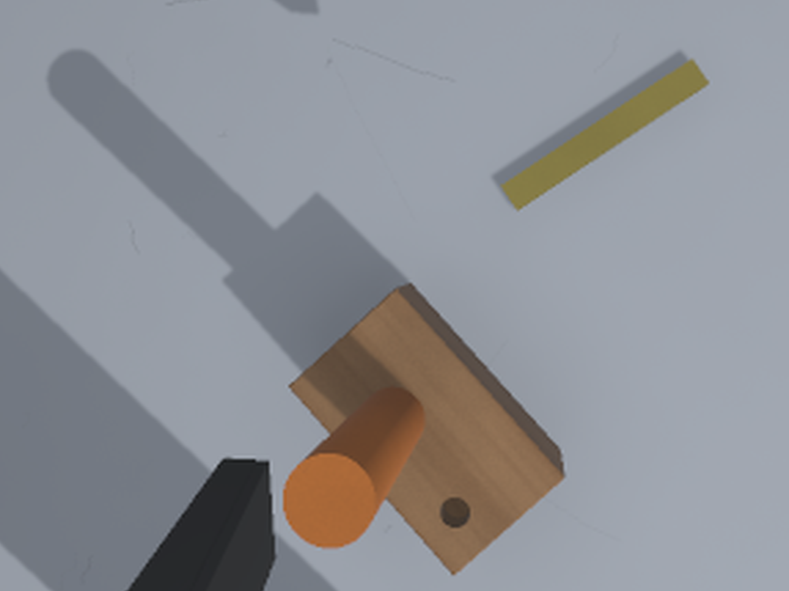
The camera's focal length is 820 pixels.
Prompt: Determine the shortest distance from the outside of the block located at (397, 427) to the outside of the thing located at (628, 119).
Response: 4 cm

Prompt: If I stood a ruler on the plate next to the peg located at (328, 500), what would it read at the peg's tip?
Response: 7 cm

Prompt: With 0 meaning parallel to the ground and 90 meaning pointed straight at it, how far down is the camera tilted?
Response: 80°

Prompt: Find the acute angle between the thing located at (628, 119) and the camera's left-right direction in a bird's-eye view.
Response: 33°

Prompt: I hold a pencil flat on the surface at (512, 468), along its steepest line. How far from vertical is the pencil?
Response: 90°

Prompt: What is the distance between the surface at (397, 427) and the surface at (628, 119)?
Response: 11 cm

